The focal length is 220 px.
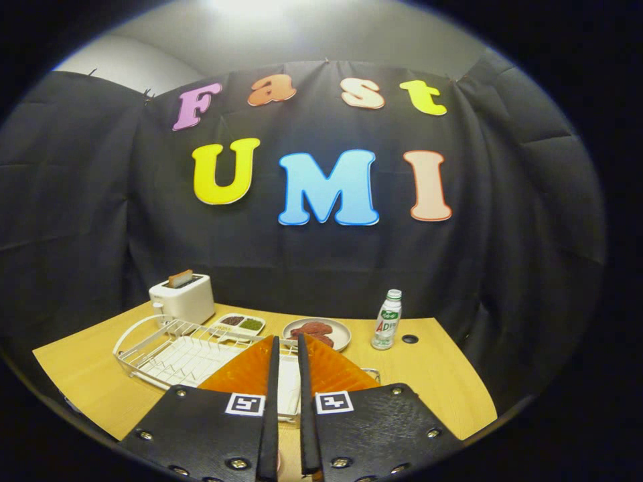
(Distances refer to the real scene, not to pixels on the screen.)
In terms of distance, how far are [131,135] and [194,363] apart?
116.3 cm

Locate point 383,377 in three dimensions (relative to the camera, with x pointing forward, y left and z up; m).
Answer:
(0.379, -0.151, -0.339)

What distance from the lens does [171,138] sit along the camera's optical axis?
74.7 centimetres

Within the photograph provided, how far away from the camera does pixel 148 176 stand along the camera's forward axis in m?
0.732

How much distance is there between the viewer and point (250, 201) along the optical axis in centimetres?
74.8

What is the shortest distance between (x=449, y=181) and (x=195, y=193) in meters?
0.983

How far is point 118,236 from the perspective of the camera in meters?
0.670

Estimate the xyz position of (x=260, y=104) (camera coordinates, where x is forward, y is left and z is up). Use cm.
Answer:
(72.3, 22.3, 66.1)

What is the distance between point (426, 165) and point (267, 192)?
0.592 m

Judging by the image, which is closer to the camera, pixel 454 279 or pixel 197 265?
pixel 454 279

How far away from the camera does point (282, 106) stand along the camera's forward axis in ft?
2.354

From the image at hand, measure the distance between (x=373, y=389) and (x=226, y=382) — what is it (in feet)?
0.215

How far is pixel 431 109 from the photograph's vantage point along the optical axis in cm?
67.7

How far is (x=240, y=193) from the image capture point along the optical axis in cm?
74.8

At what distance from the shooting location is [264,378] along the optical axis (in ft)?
0.269

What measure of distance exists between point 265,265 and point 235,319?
0.245 meters

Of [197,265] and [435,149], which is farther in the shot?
[197,265]

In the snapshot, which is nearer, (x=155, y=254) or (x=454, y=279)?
(x=454, y=279)

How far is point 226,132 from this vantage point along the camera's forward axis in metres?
0.739

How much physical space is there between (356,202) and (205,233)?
57.9 centimetres

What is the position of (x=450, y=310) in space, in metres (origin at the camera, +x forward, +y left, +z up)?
(0.721, -0.524, -0.303)
